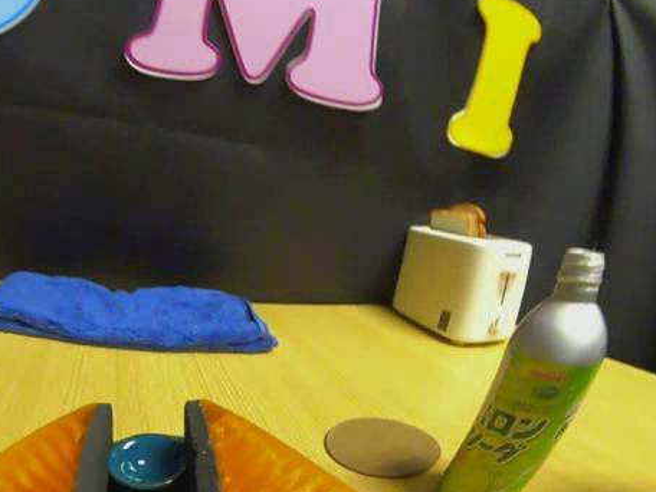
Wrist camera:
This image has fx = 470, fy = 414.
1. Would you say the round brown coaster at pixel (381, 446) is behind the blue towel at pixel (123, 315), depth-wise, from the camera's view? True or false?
false
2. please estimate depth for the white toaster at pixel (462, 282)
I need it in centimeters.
69.2
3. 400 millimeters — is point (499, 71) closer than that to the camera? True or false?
false
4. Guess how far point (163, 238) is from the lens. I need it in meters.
0.620
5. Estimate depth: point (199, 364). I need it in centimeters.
46.2
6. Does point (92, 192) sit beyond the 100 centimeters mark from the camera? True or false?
false
